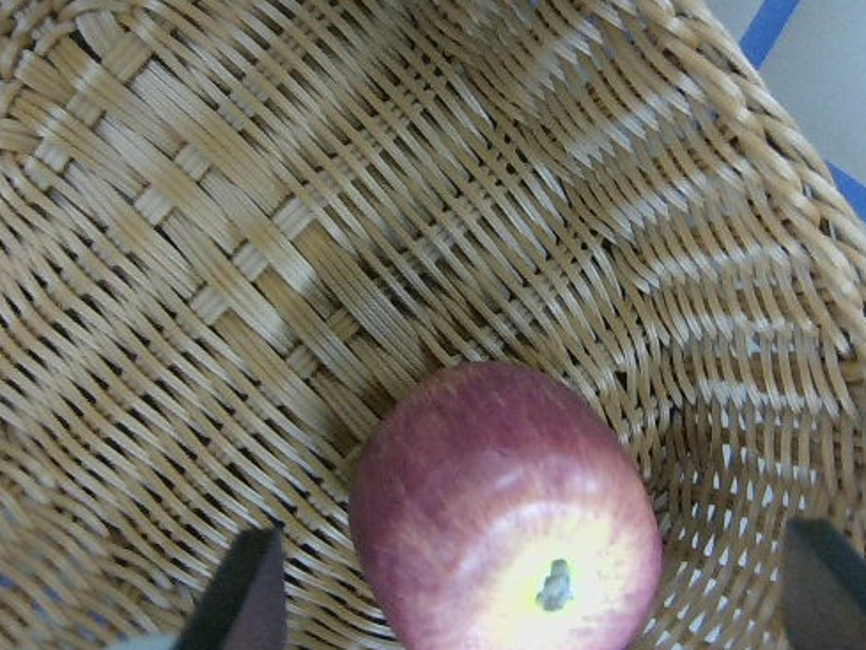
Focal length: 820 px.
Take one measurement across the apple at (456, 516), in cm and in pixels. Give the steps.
Real span ≈ 7.8 cm
Endpoints: (349, 516), (654, 516)
Apparent span = 654 - 349 = 305 px
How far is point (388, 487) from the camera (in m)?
0.20
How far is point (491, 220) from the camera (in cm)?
24.4
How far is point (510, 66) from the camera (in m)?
0.23
